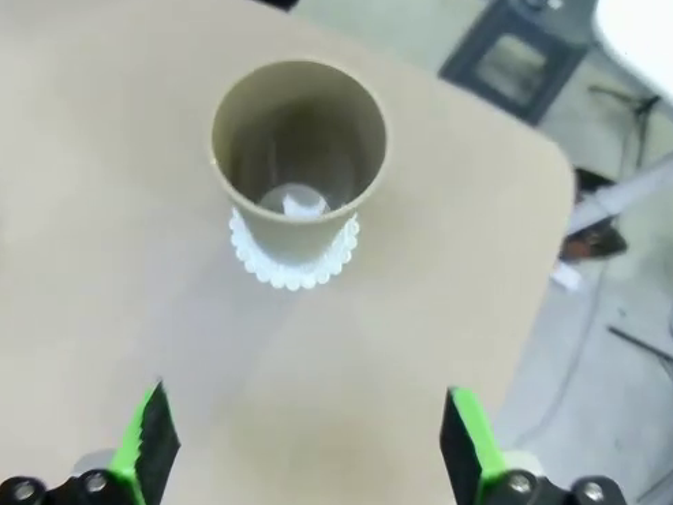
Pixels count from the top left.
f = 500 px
Input: What is the direct line distance between the spot at pixel x=153, y=171 and the spot at pixel x=40, y=29 (centimetres)?
Output: Approx. 21.7 centimetres
Input: In this picture, how far from the camera is the spot at pixel x=589, y=339 (centimetres)?
Output: Approx. 132.2 centimetres
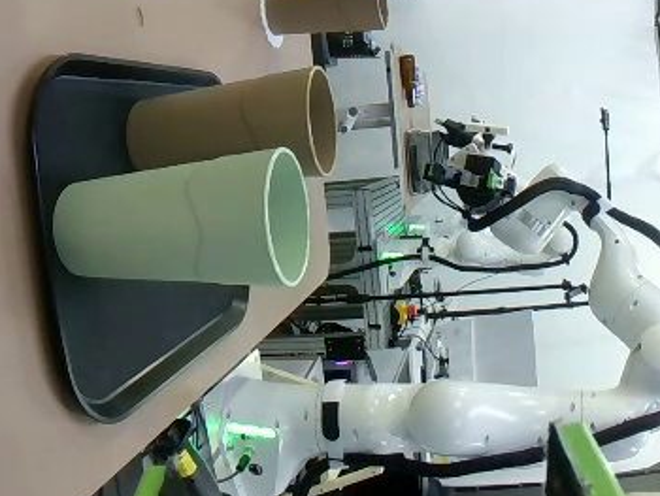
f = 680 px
Input: What is the direct line distance between the spot at pixel x=613, y=121 and the spot at pixel x=85, y=412 (centimetres)?
Output: Approx. 335.4 centimetres
Input: In this picture, how far from the camera is the spot at pixel x=227, y=332 (centimetres)?
Output: Approx. 69.4 centimetres
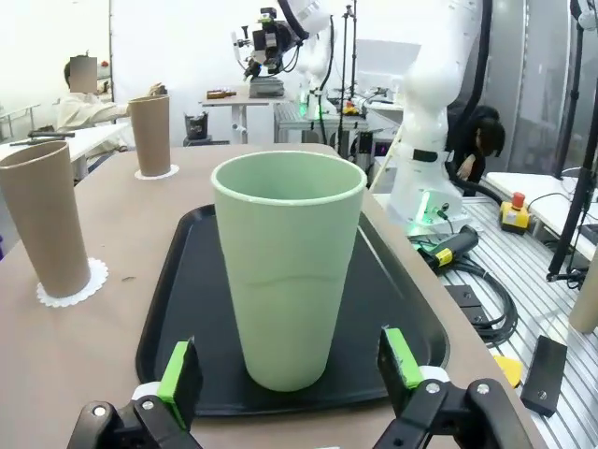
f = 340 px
Input: What is the direct line distance between the spot at pixel x=158, y=405 and the spot at pixel x=332, y=369 (centimetres)?
Output: Approx. 18.9 centimetres
Input: In this picture, how far from the camera is the spot at pixel x=175, y=68 (centimetres)?
Output: Approx. 276.2 centimetres
